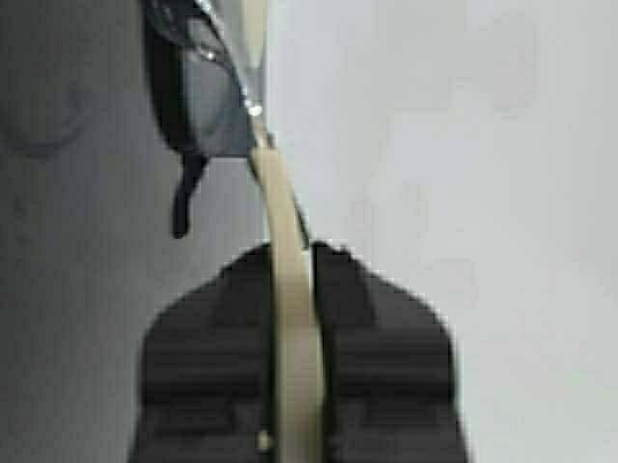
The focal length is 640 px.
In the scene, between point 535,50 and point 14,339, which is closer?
point 14,339

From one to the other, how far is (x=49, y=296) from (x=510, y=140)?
62.9 cm

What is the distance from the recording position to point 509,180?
78.7cm

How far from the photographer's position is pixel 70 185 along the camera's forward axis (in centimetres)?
25.5

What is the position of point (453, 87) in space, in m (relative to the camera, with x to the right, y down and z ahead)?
(0.163, -0.187, 0.730)

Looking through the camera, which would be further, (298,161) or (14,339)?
(298,161)

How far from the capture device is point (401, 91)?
741mm

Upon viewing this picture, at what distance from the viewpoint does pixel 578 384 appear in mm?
957

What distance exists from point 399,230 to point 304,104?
212mm

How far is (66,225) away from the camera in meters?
0.26

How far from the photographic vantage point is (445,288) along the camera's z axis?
89.8cm

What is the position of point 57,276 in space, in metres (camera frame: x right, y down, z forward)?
(-0.099, 0.010, 0.250)

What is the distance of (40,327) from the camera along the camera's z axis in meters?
0.24

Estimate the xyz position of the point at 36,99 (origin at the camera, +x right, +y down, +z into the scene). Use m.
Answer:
(-0.096, -0.053, 0.224)

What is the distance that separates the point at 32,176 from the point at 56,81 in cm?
3.9

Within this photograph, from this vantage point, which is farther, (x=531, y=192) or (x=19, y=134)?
(x=531, y=192)

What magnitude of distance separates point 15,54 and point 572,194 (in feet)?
2.33

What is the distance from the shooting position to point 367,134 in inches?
30.55

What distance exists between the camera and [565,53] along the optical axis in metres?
0.70

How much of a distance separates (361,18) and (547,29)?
7.90 inches

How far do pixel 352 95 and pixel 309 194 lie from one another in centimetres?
14.6
